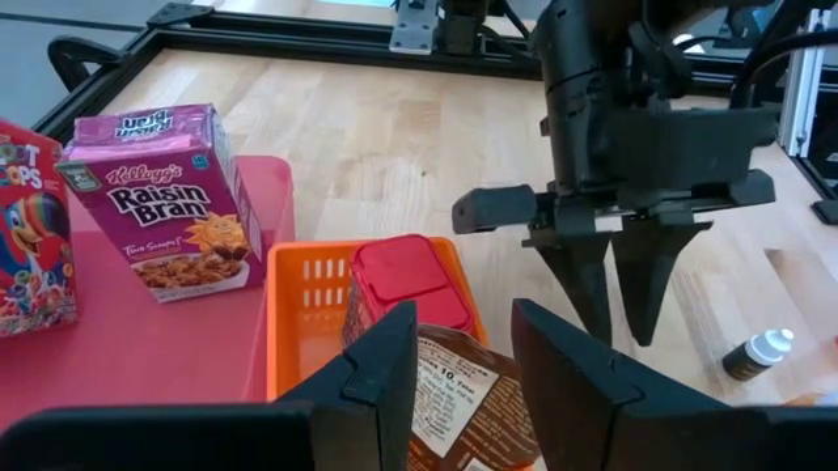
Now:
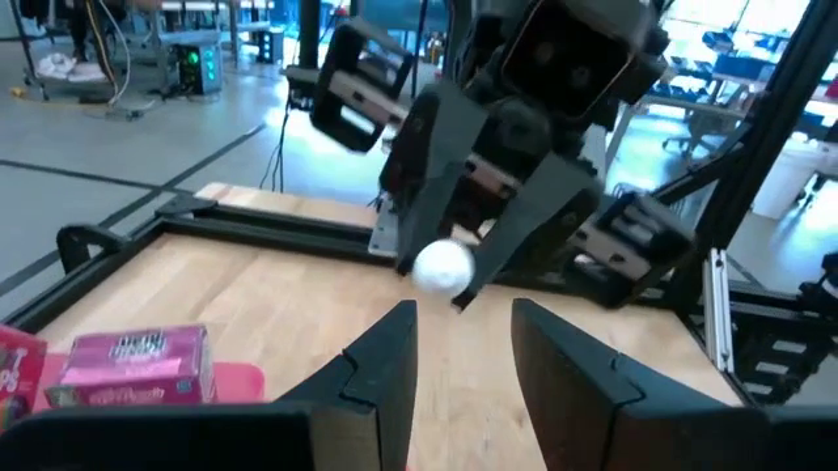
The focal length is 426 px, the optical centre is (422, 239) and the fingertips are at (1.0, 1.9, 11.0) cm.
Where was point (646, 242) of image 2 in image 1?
out of view
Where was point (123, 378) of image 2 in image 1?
[132, 153]
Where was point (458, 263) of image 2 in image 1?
out of view
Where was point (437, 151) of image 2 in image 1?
out of view
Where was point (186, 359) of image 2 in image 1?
[196, 134]
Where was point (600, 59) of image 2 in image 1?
out of view
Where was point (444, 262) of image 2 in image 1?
out of view
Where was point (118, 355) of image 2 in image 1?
[124, 134]
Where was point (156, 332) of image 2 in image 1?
[160, 112]
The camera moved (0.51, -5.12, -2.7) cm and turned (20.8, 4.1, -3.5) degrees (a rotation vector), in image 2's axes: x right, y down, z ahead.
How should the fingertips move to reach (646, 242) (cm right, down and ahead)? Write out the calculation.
Match in image 1: out of view, so can't triangulate
Depth by eye ≈ 19.9 cm
Right of the camera = (x − centre x) × depth / focal length = (646 − 422) × 19.9 / 426 = 10.5 cm
Down from the camera = (y − centre y) × depth / focal length = (242 − 239) × 19.9 / 426 = 0.1 cm
Offset = (right, down, depth) − fingertips = (10.5, 0.1, 19.9) − (1.0, 1.9, 11.0) = (9.5, -1.8, 8.9) cm
Between the fingers? no
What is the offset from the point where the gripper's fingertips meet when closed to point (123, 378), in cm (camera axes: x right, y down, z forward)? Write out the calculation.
Match in image 1: (132, 153)
Lens distortion: small
Corrected for the turn = (132, 153) rotated by (-20.8, -4.1, 3.5) degrees = (91, 290)
Disparity in y = 290 − 378 = -88 px
Pixels from centre = 290 − 239 = 51 px
Depth = (focal length × move down − pixels from centre × move ahead) / disparity = (426 × (-5.12) − 51 × (-2.7)) / (-88) = (-2181.12 − (-137.7)) / (-88) = -2043.42 / (-88) = 23.2 cm
Right of the camera ≈ -16.5 cm
Down from the camera ≈ 7.7 cm
Offset = (right, down, depth) − fingertips = (-16.5, 7.7, 23.2) − (1.0, 1.9, 11.0) = (-17.5, 5.8, 12.2) cm
Between the fingers? no
